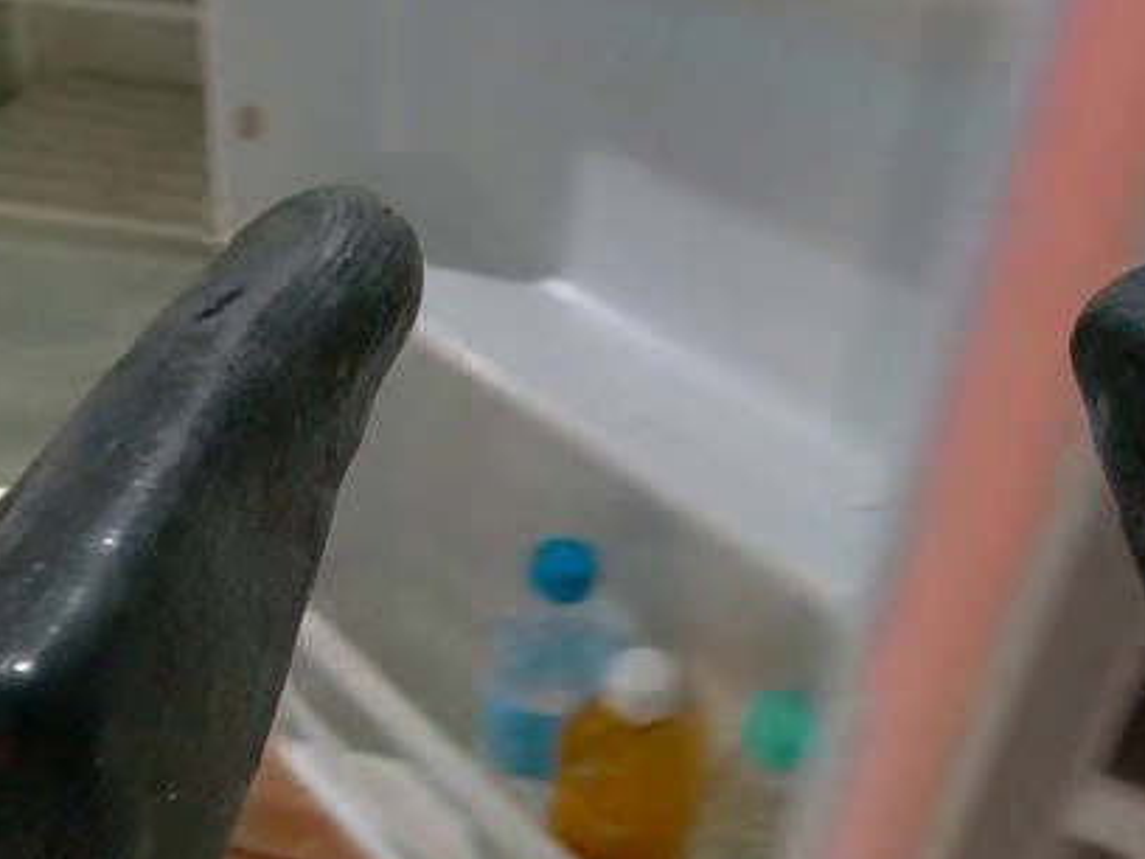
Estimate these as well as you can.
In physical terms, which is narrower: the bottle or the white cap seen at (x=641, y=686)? the white cap
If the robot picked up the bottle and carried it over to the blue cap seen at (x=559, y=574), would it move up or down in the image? up
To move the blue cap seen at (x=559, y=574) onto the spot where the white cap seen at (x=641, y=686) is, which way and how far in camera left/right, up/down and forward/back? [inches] right by 1.4in, down by 1.6in and back by 0.8in
